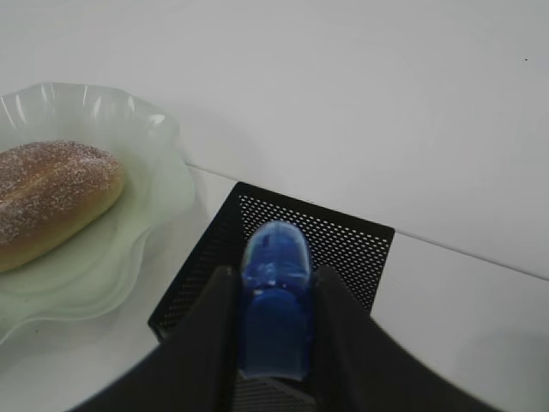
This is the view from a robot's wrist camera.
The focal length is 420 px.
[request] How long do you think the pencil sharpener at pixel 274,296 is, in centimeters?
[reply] 4.4 cm end to end.
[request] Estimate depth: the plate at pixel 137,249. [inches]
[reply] Maybe 9.5 in.
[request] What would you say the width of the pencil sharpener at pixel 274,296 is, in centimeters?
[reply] About 1.7 cm.
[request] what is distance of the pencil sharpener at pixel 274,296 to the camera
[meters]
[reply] 0.097 m.
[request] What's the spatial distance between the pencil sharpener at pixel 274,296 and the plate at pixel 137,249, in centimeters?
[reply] The distance is about 16.4 cm.
